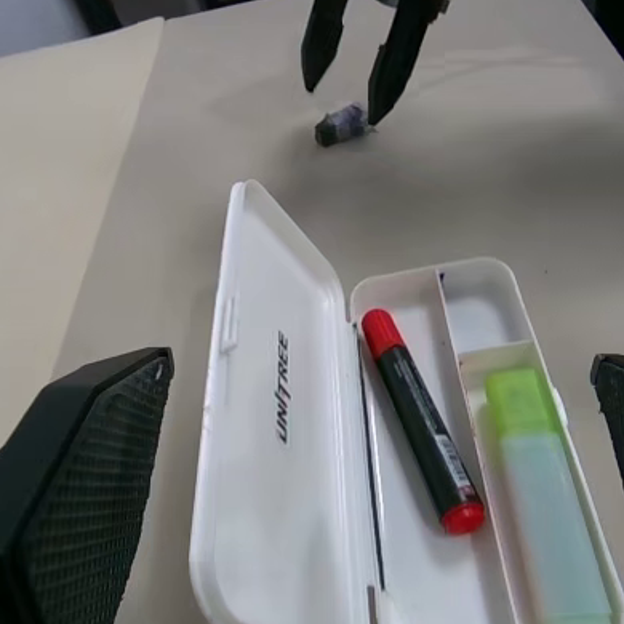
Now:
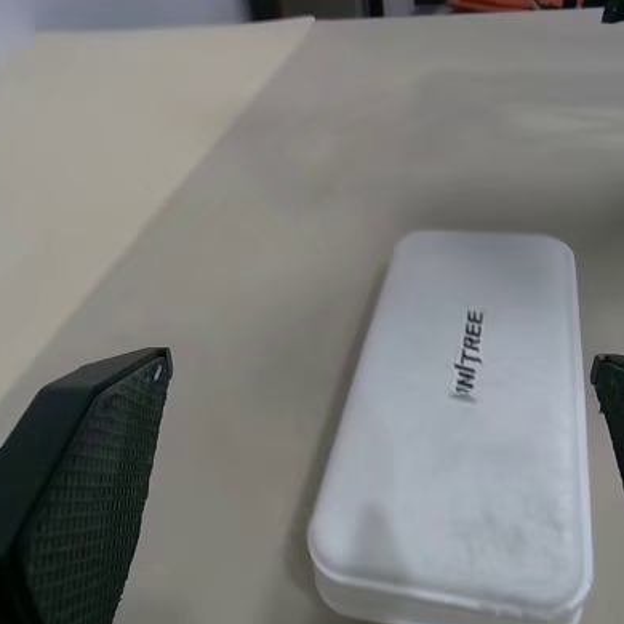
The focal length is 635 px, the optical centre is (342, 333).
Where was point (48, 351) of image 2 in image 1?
hidden
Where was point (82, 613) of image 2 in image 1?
on the gripper
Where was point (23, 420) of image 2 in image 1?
on the gripper
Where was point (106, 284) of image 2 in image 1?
hidden
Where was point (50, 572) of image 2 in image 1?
on the gripper
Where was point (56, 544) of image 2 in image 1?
on the gripper
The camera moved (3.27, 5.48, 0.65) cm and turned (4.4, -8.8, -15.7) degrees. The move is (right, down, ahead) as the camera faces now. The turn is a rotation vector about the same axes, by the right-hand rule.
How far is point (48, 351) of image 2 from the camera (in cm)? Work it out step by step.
In image 1: hidden, so can't triangulate
Estimated depth ~ 30.1 cm
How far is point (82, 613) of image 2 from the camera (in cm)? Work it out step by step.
In image 1: it moves with the camera, so can't triangulate
Estimated depth ~ 6.8 cm
